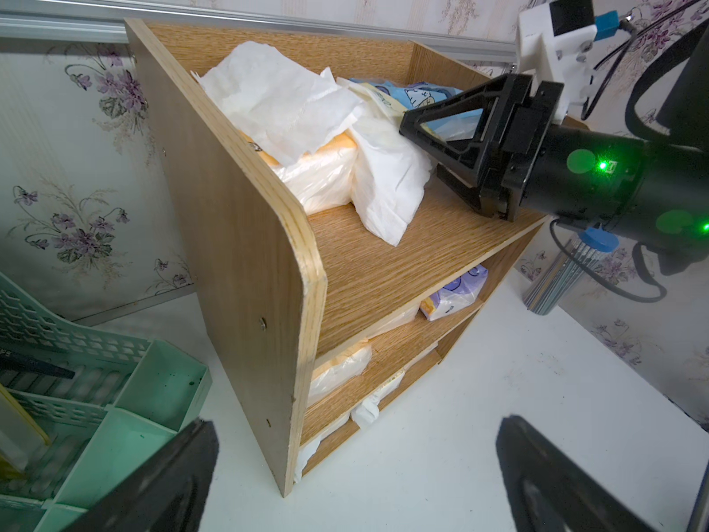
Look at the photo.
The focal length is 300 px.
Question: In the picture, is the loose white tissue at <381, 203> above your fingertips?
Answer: yes

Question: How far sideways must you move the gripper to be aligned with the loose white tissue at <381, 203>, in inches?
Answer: 0.6in to the right

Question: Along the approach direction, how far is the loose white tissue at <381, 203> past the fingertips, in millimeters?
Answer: approx. 154mm

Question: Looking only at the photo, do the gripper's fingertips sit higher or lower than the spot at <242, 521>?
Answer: higher

